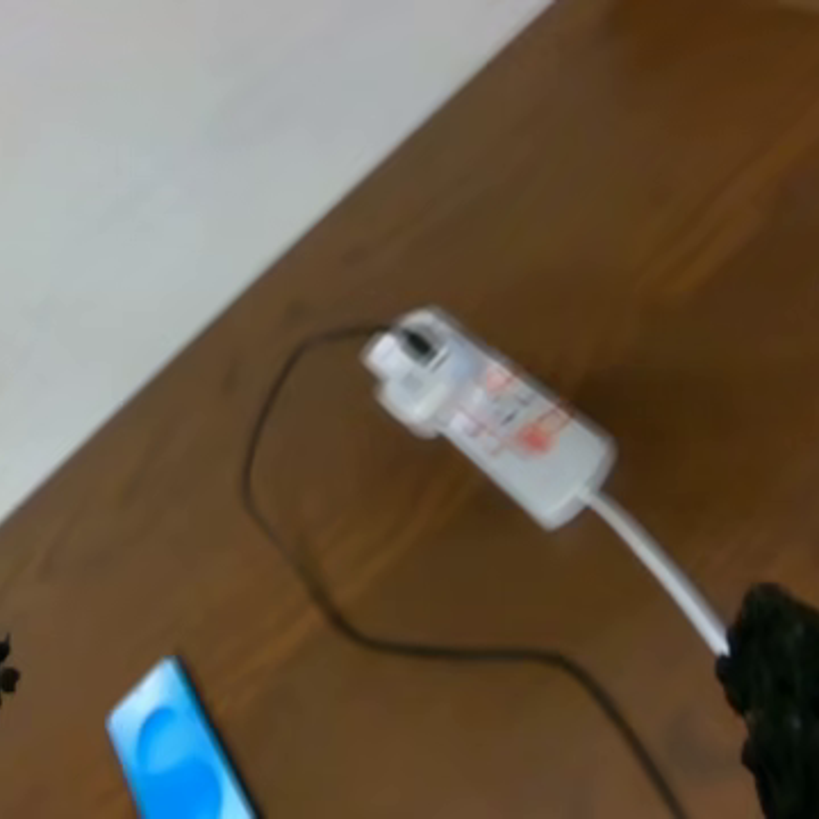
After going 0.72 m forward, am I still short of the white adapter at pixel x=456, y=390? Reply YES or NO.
NO.

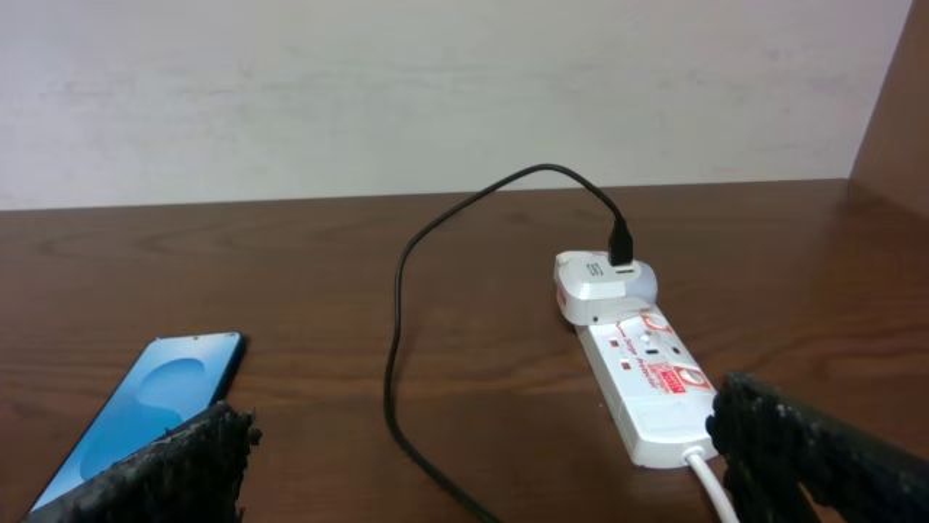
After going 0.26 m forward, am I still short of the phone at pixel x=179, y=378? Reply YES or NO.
NO.

